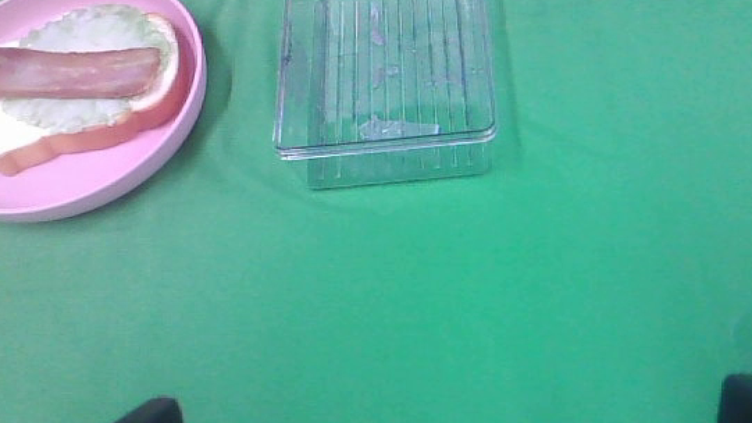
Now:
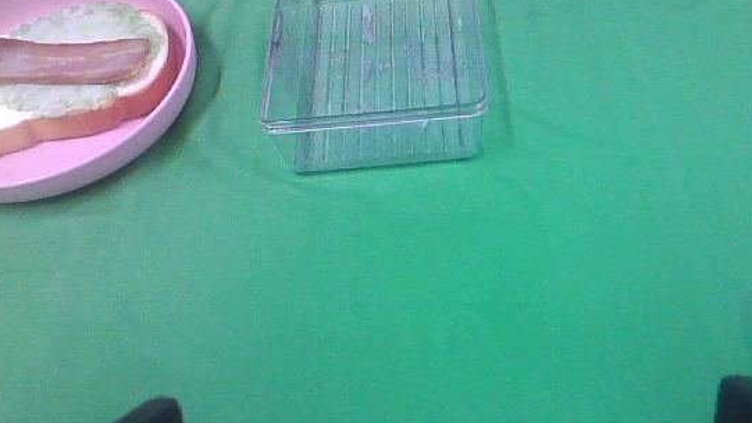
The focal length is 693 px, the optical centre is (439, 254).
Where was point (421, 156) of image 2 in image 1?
[431, 171]
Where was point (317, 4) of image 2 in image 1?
[324, 1]
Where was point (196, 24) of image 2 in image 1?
[204, 24]
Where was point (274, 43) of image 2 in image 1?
[284, 59]
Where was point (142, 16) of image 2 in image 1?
[150, 20]
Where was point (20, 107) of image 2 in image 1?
[37, 124]
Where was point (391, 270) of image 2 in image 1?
[403, 290]
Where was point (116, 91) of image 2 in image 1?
[130, 105]
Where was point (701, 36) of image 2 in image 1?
[711, 38]
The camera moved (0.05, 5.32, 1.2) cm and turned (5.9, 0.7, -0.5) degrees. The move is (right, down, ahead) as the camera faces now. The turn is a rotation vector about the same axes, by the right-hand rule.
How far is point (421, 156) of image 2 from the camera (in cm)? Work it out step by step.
In image 1: (431, 171)
Lens distortion: small
Corrected for the turn = (431, 171) rotated by (-5.9, -0.7, 0.5) degrees = (423, 243)
Shift in y = 243 - 156 = 87 px
Pixels from centre = 243 - 254 = -11 px
Depth = (focal length * move down - pixels from centre * move ahead) / shift = (693 * 5.32 - (-11) * 1.2) / 87 = (3686.76 - (-13.2)) / 87 = 3699.96 / 87 = 42.5 cm
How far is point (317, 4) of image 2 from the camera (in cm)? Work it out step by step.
In image 1: (324, 1)
Lens distortion: small
Corrected for the turn = (324, 1) rotated by (-5.9, -0.7, 0.5) degrees = (321, 78)
Shift in y = 78 - 4 = 74 px
Pixels from centre = 78 - 254 = -176 px
Depth = (focal length * move down - pixels from centre * move ahead) / shift = (693 * 5.32 - (-176) * 1.2) / 74 = (3686.76 - (-211.2)) / 74 = 3897.96 / 74 = 52.7 cm
